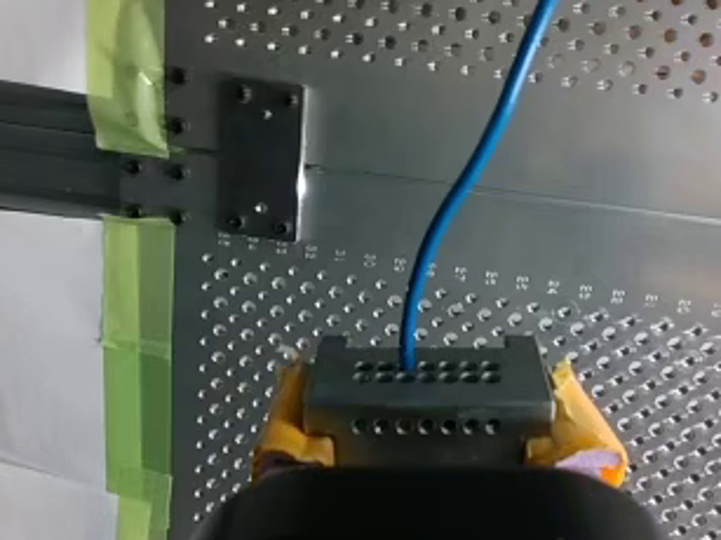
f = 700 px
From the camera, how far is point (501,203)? 43.5 cm.
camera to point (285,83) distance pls 44.4 cm.
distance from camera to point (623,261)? 42.7 cm.
